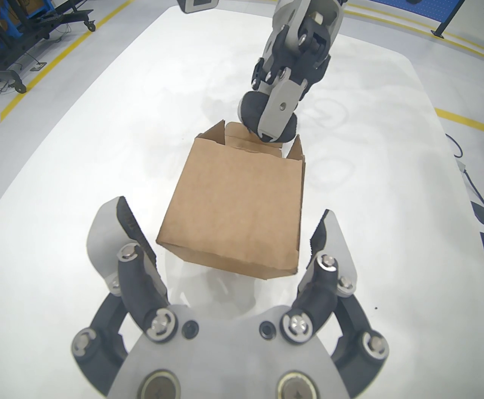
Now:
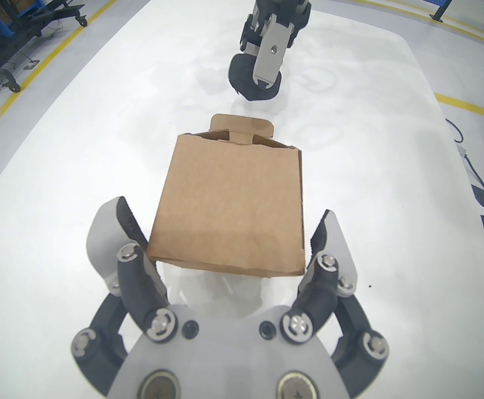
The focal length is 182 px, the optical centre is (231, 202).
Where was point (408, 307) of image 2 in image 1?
[408, 325]
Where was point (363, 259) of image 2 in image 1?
[366, 279]
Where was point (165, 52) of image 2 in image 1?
[180, 70]
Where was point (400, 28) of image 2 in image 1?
[401, 44]
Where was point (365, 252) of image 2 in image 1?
[369, 272]
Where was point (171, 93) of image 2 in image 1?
[186, 112]
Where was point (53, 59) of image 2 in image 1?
[60, 62]
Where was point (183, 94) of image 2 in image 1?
[198, 113]
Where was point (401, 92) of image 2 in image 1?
[403, 116]
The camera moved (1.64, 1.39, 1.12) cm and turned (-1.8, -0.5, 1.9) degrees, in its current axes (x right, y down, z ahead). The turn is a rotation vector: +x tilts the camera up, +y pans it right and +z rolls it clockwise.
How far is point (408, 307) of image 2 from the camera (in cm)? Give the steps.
In image 1: (408, 325)
Lens distortion: too large to triangulate
Depth: about 15.5 cm
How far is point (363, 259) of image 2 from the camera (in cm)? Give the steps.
In image 1: (366, 279)
Lens distortion: too large to triangulate
Depth: about 17.2 cm
